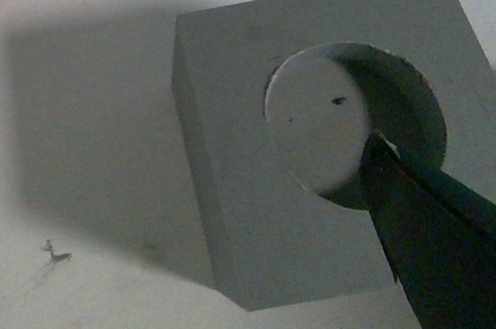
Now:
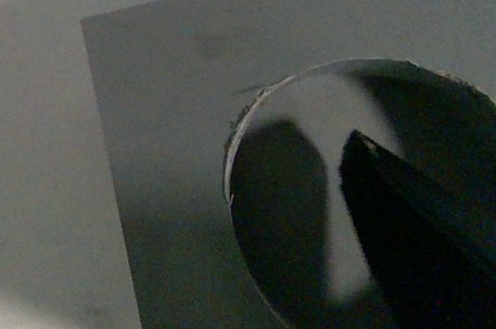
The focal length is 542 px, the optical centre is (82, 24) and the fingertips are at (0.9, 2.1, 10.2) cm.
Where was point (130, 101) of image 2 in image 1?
[206, 62]
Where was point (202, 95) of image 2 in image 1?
[249, 59]
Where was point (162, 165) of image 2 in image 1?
[226, 97]
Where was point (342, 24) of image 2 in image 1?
[332, 23]
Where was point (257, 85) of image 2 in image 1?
[282, 55]
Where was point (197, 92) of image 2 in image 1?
[247, 57]
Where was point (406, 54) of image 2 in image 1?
[368, 40]
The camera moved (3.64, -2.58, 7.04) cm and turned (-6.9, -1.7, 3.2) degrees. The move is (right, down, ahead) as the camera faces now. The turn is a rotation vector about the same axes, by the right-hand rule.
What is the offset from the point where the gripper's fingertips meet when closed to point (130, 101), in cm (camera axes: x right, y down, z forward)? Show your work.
Same point in image 1: (206, 62)
Lens distortion: small
Without the rotation = (206, 62) rotated by (6.9, 1.7, -3.2) degrees = (223, -11)
Parallax in y = -11 - 101 = -112 px
Pixels from centre = -11 - 24 = -35 px
Depth = (focal length * move down - pixels from centre * move ahead) / parallax = (542 * (-2.58) - (-35) * 7.04) / (-112) = (-1398.36 - (-246.4)) / (-112) = -1151.96 / (-112) = 10.3 cm
Right of the camera = (x - centre x) * depth / focal length = (130 - 82) * 10.3 / 542 = 0.9 cm
Down from the camera = (y - centre y) * depth / focal length = (101 - 24) * 10.3 / 542 = 1.5 cm
Offset = (right, down, depth) - fingertips = (0.9, 1.5, 10.3) - (0.9, 2.1, 10.2) = (0.0, -0.6, 0.1) cm
Between the fingers? yes
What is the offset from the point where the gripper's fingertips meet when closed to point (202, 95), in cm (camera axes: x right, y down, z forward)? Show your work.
Same point in image 1: (249, 59)
Lens distortion: small
Without the rotation = (249, 59) rotated by (6.9, 1.7, -3.2) degrees = (267, -16)
Parallax in y = -16 - 95 = -111 px
Pixels from centre = -16 - 24 = -40 px
Depth = (focal length * move down - pixels from centre * move ahead) / parallax = (542 * (-2.58) - (-40) * 7.04) / (-111) = (-1398.36 - (-281.6)) / (-111) = -1116.76 / (-111) = 10.1 cm
Right of the camera = (x - centre x) * depth / focal length = (202 - 82) * 10.1 / 542 = 2.2 cm
Down from the camera = (y - centre y) * depth / focal length = (95 - 24) * 10.1 / 542 = 1.3 cm
Offset = (right, down, depth) - fingertips = (2.2, 1.3, 10.1) - (0.9, 2.1, 10.2) = (1.3, -0.8, -0.1) cm
Between the fingers? yes
